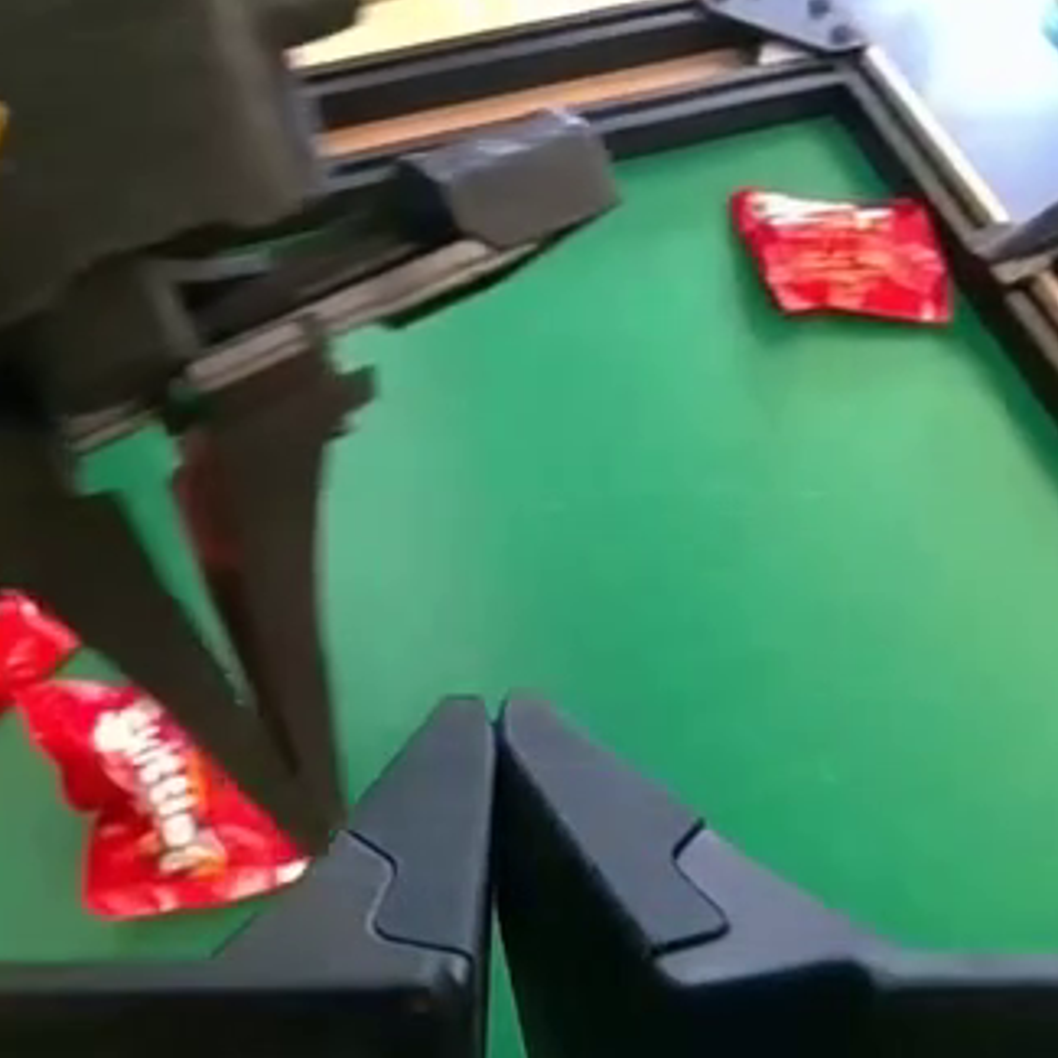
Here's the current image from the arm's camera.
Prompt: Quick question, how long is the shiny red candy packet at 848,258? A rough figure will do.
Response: 0.08 m

